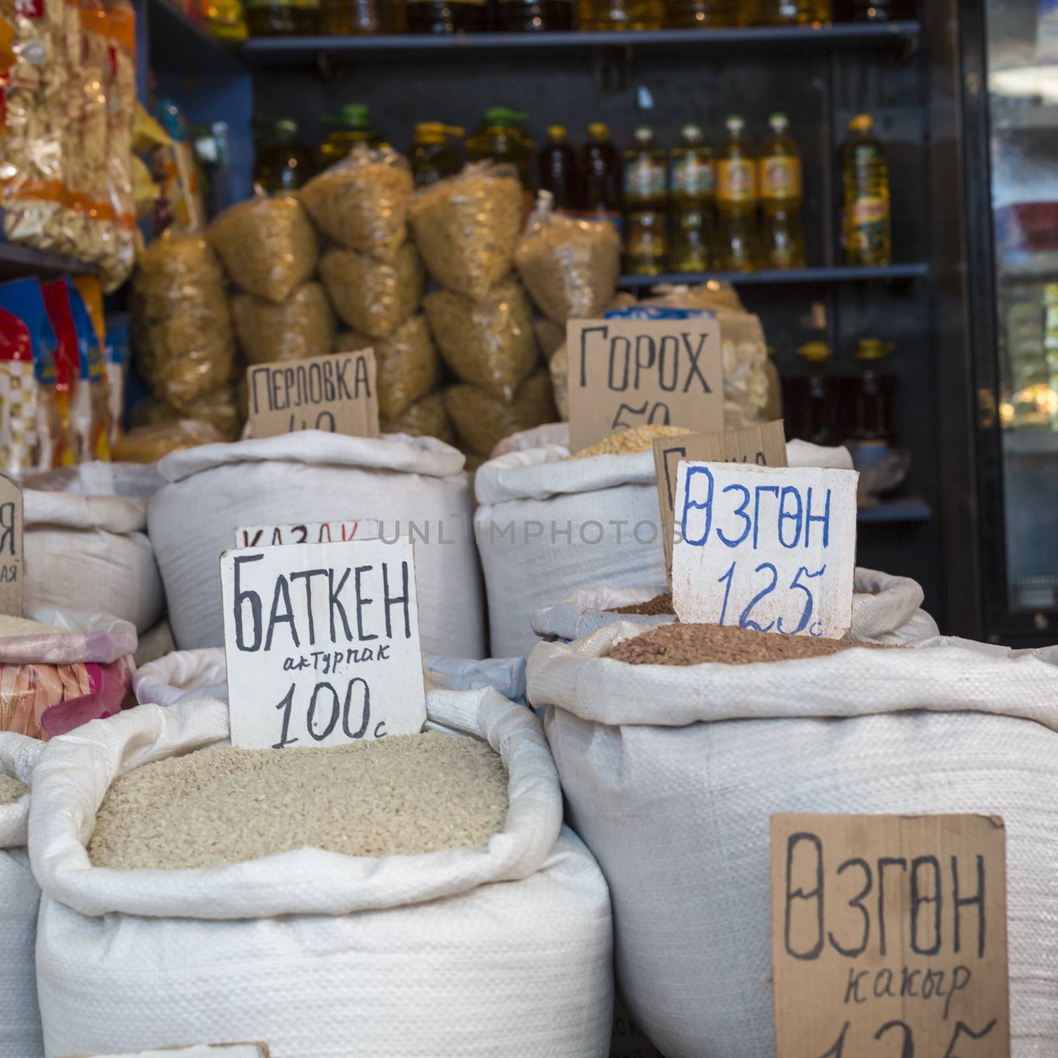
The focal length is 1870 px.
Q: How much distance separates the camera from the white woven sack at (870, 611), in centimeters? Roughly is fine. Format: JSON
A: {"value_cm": 221}
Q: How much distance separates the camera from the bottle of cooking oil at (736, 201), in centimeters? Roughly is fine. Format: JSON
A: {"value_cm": 381}
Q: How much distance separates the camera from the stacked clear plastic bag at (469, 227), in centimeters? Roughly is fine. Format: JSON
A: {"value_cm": 316}
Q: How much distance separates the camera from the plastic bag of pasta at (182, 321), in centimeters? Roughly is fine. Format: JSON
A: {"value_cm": 327}
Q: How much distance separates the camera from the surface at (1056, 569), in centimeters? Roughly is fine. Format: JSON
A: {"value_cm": 375}
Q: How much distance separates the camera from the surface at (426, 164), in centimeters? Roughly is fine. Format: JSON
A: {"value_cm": 369}
